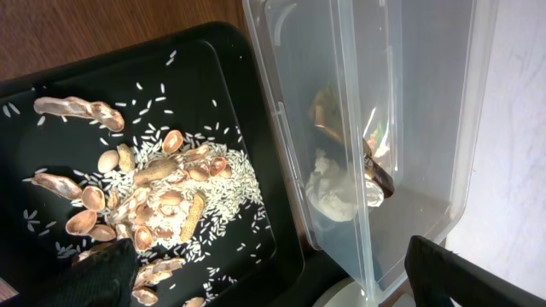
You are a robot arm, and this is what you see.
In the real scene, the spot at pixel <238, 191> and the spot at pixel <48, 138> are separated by 15.2 cm, point to point.
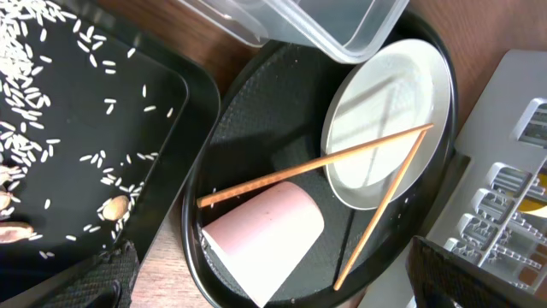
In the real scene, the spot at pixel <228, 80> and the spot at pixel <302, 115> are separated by 7.8 cm, point to point.
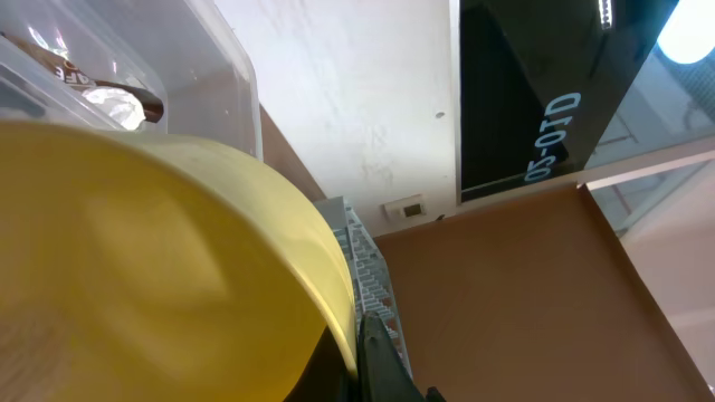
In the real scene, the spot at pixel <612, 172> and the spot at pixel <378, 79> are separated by 92.8 cm, point to point.
